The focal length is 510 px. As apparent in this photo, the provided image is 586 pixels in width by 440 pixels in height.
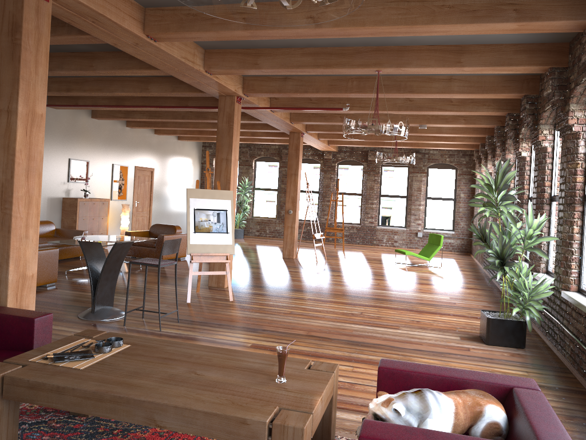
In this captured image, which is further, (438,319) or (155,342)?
(438,319)

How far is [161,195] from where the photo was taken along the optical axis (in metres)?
15.6

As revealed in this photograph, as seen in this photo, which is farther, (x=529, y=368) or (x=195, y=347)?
(x=529, y=368)

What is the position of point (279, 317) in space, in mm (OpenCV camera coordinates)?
(-170, 1524, 6417)

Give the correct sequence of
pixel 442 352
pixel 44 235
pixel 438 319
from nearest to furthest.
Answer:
pixel 442 352 < pixel 438 319 < pixel 44 235

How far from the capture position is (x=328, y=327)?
19.8 ft

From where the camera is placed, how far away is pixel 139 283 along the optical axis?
8093 millimetres

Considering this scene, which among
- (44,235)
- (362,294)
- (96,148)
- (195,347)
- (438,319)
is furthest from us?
(96,148)

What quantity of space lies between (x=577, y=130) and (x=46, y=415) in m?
5.53

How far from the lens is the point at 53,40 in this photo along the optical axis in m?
5.69

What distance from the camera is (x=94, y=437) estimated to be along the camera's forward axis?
3.05 m

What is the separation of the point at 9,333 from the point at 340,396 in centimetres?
247

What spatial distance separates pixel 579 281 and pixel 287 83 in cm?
481

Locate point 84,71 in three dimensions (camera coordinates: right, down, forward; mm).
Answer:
(-2927, -1760, 7134)

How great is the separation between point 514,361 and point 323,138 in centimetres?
933

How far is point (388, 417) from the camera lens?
2377 millimetres

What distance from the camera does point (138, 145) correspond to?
46.7 ft

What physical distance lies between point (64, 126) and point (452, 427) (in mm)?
10961

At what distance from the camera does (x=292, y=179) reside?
12.4 metres

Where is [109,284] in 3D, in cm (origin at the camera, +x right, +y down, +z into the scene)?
(-218, 104, 602)

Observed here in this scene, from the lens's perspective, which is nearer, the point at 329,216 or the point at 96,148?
the point at 96,148

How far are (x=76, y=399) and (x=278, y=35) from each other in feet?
12.3

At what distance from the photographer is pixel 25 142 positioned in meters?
3.93
